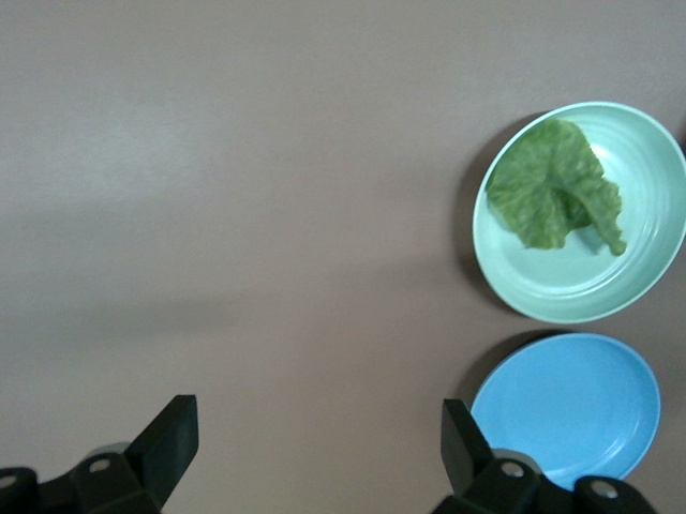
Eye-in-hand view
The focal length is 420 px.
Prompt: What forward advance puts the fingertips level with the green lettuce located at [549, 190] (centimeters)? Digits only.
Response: 21.6

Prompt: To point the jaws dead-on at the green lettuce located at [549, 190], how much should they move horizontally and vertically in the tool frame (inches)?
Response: 7.5 right, then 4.2 up

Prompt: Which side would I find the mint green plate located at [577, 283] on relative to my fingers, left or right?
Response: right

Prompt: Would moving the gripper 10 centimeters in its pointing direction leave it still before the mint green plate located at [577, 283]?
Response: yes

